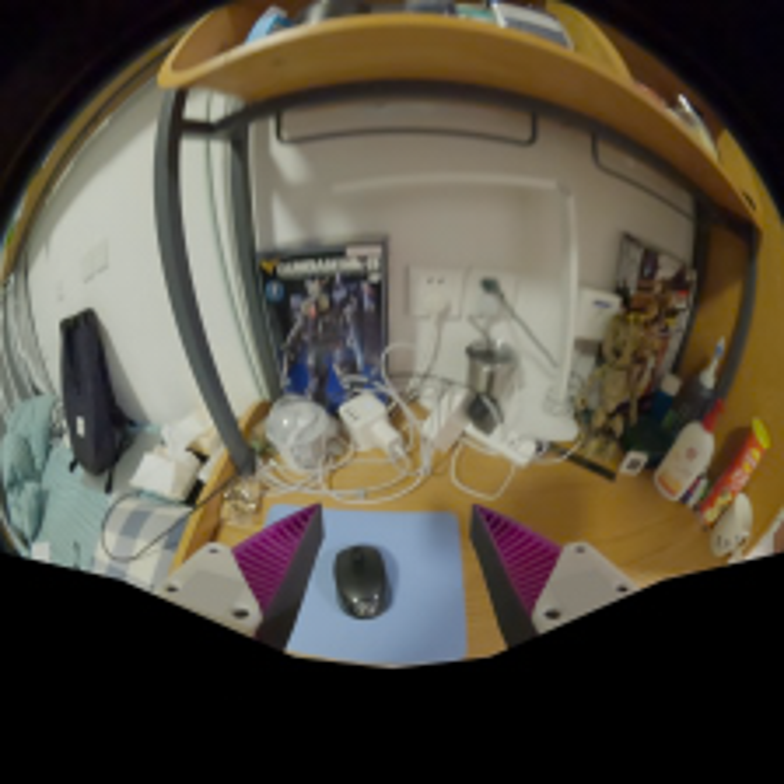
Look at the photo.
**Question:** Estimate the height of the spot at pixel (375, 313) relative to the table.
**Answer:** 20.1 centimeters

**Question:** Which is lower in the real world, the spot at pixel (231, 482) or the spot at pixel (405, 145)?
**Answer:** The spot at pixel (231, 482)

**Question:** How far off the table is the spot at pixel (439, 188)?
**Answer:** 38.2 centimeters

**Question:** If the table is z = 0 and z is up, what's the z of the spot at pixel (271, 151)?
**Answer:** 47.7 centimeters

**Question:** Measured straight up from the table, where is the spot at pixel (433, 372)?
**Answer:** 5.2 centimeters

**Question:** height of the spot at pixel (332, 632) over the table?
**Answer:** 0.0 centimeters

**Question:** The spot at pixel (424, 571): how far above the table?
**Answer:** 0.0 centimeters

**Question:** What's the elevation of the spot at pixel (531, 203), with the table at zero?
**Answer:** 37.3 centimeters

